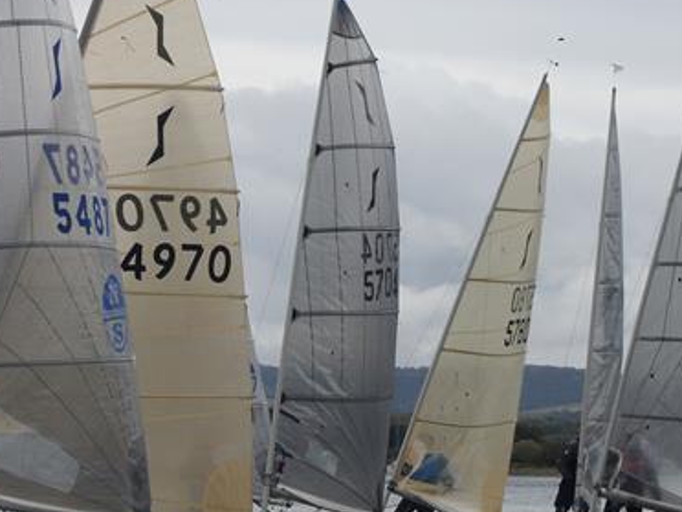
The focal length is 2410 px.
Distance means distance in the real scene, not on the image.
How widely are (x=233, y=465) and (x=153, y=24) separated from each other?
18.3 feet

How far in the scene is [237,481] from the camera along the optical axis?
3023 cm

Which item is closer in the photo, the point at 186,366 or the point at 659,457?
the point at 186,366

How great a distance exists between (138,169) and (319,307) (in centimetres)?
693

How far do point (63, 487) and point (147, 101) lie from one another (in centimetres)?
614

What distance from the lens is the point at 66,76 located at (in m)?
25.6

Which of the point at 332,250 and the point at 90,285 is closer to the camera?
the point at 90,285

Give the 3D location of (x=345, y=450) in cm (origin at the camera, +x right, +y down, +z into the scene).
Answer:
(7, 294, 3636)

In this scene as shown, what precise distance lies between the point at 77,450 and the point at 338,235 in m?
11.5

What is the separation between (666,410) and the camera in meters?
37.5

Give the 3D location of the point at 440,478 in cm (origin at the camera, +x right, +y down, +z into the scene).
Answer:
(169, 374, 4056)

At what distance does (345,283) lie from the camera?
36.3 m

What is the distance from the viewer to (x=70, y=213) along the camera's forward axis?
83.5 feet

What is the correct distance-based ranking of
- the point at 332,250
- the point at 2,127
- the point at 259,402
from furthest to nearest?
the point at 259,402 → the point at 332,250 → the point at 2,127

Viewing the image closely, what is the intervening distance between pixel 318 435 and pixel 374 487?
1.27m

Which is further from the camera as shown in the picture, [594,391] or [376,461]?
[594,391]

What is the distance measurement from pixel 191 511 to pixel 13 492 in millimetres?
5222

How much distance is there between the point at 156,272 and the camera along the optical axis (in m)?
29.9

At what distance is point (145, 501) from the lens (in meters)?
26.1

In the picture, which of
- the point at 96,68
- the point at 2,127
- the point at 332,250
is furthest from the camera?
the point at 332,250

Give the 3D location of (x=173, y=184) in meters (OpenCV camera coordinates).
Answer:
(-2.08, -0.89, 29.94)

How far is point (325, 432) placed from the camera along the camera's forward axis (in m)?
36.2

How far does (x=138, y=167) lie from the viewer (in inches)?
1174
